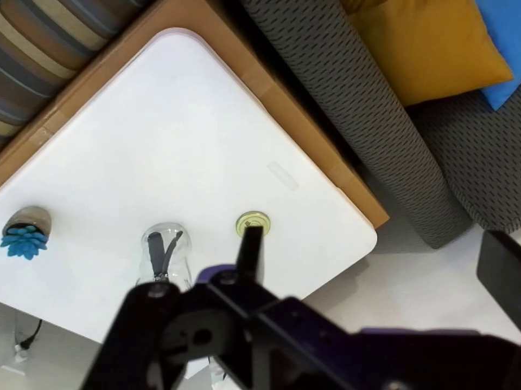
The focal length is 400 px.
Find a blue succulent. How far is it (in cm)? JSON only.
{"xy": [25, 239], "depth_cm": 59.2}
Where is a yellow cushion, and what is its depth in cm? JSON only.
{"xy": [439, 60], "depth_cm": 75.7}
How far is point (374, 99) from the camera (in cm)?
73.8
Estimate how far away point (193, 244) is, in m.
0.76
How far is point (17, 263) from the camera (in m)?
0.70
